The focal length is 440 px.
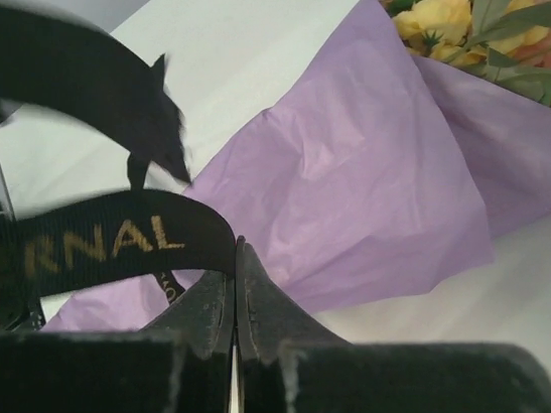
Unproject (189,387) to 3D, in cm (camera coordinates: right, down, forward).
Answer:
(-0.8, 1.6, 3.9)

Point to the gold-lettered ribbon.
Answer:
(31, 247)

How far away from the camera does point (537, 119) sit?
295mm

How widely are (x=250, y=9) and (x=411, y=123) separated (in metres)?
0.327

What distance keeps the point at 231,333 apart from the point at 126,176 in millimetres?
436

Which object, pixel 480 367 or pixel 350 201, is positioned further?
pixel 350 201

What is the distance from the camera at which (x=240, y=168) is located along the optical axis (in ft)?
1.185

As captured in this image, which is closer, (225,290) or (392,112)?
(225,290)

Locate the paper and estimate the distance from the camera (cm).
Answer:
(354, 191), 32.3 cm

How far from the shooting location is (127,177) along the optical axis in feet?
1.569

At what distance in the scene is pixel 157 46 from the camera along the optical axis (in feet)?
1.879

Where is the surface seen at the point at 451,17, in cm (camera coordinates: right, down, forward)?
(13.6, -14.7, 34.6)

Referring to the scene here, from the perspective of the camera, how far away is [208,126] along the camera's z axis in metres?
0.472

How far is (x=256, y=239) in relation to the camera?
34.9 centimetres

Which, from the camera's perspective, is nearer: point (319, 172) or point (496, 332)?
point (496, 332)

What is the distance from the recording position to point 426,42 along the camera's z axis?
364 mm

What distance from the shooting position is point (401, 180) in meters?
0.299

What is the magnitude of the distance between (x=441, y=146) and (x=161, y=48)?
0.417 meters

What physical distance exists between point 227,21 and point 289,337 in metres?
0.540
